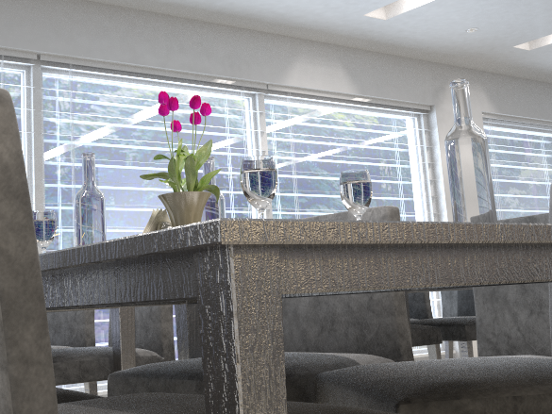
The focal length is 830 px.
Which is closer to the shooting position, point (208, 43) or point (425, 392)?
point (425, 392)

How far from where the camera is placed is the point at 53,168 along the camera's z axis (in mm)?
4986

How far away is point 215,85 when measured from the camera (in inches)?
227

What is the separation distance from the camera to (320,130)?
6.46m

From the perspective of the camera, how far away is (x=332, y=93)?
253 inches

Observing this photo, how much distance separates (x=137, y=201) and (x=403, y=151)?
262 cm

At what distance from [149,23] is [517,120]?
3.99 meters

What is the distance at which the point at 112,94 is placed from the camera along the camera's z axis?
17.4 ft

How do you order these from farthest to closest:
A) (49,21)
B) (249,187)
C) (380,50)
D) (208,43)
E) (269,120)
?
1. (380,50)
2. (269,120)
3. (208,43)
4. (49,21)
5. (249,187)

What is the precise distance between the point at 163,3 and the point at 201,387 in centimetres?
412

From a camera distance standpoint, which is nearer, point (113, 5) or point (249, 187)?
point (249, 187)

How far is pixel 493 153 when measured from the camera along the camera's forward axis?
25.7ft

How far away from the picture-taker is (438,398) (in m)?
1.06

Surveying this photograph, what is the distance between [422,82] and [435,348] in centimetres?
418

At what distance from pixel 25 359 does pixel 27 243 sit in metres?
0.09

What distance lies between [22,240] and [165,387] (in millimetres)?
998

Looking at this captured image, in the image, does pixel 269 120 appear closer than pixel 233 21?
No

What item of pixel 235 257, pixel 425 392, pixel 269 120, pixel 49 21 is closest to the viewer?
pixel 235 257

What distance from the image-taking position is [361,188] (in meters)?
1.36

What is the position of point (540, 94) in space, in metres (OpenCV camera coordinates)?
(2.50, -1.07, 8.14)

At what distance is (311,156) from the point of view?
6373 millimetres

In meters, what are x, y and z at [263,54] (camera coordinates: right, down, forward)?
(-0.09, -1.10, 5.98)

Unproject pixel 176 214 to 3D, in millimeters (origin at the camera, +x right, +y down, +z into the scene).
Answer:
(-156, 12, 1310)
